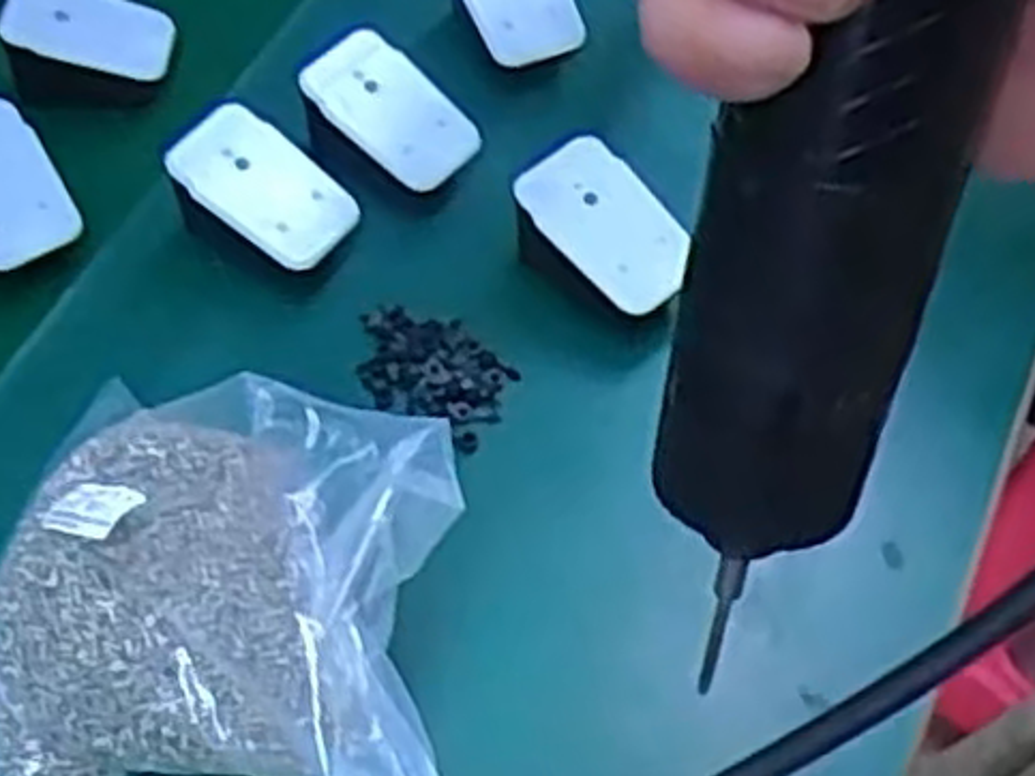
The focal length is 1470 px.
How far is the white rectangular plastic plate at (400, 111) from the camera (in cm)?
59.2
